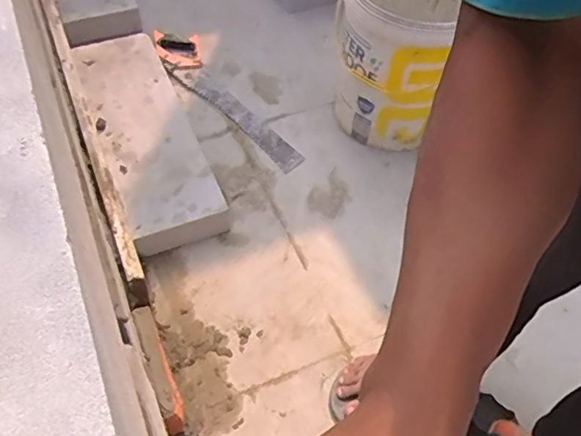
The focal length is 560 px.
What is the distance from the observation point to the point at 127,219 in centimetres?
102.9

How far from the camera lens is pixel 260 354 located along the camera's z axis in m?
1.019

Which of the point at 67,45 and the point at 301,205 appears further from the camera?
the point at 67,45

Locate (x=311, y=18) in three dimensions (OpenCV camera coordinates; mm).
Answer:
(56, -535, 1507)

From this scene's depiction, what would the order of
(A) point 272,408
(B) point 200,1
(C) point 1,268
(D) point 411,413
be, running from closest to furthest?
(D) point 411,413, (C) point 1,268, (A) point 272,408, (B) point 200,1

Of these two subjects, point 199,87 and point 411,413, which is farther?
point 199,87

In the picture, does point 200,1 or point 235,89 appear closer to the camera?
point 235,89

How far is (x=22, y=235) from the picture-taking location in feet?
1.026

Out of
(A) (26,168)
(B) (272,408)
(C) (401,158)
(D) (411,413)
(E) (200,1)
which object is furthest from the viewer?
(E) (200,1)

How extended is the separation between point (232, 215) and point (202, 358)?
0.300 meters

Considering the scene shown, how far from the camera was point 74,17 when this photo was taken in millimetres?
1378

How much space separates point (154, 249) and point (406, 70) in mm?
596

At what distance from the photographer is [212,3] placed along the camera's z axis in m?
1.606

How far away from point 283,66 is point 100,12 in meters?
0.494

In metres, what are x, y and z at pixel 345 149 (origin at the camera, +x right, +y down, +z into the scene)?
(0.128, -0.161, 1.316)

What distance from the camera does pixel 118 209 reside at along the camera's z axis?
102.7 centimetres

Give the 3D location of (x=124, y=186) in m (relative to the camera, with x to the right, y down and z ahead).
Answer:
(-0.318, -0.060, 1.075)

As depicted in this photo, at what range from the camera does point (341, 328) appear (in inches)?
41.27

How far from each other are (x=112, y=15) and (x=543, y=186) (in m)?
1.425

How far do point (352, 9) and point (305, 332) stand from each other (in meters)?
0.619

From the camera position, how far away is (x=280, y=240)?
3.787ft

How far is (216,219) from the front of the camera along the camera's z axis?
113.5 centimetres

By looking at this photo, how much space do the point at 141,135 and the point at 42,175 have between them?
902 millimetres
